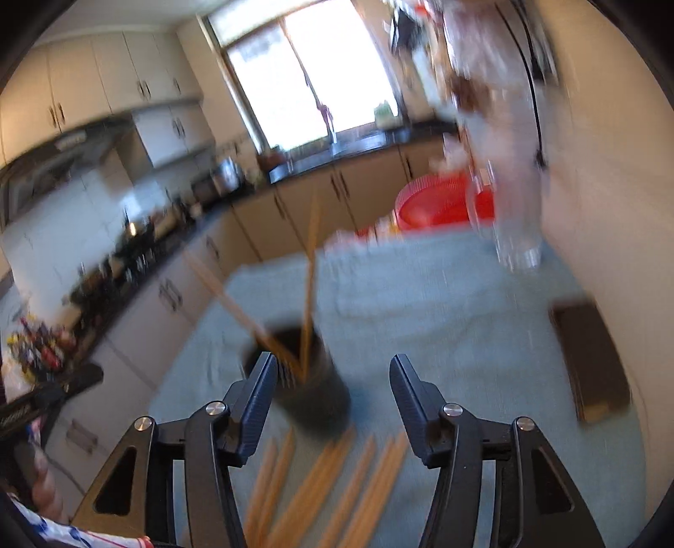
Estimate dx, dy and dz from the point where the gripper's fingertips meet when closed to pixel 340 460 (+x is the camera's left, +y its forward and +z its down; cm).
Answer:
(-0.7, 8.8, 13.0)

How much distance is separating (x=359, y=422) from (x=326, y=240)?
1.424 m

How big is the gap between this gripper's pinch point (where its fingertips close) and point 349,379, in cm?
18.1

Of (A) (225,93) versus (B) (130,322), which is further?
(A) (225,93)

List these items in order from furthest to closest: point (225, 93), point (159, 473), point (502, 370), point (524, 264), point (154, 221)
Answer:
point (225, 93) > point (154, 221) > point (524, 264) > point (502, 370) > point (159, 473)

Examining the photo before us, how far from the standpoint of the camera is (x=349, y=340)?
0.345m

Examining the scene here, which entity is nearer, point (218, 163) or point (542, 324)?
point (542, 324)

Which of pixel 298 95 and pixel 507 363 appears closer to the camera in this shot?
pixel 507 363

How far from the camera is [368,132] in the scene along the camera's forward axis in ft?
5.254

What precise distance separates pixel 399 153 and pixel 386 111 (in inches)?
24.61

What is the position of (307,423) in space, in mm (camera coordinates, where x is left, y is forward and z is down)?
(25, 237, 132)

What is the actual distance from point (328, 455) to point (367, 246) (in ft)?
1.311

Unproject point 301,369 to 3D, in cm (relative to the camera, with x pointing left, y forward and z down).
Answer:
(2.9, 23.2, 7.2)

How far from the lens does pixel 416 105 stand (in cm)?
132.5

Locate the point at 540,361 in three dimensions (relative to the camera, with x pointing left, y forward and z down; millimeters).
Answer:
(-228, 209, 77)

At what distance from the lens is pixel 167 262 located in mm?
1059

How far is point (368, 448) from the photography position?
0.220 metres

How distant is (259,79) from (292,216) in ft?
4.152

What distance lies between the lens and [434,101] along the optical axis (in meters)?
1.131

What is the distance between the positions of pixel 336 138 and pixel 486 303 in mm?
1754

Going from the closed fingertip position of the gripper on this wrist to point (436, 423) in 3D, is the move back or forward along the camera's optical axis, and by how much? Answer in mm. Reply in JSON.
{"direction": "back", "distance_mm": 58}

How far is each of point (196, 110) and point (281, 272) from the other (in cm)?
198.2

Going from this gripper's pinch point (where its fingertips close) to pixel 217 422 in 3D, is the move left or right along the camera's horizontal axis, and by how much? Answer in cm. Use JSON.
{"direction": "left", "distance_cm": 3.7}

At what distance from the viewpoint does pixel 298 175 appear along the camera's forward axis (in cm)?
134.8

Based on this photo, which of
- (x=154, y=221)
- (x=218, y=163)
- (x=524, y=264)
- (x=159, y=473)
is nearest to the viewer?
(x=159, y=473)

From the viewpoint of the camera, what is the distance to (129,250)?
1.064 m

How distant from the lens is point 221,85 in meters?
1.428
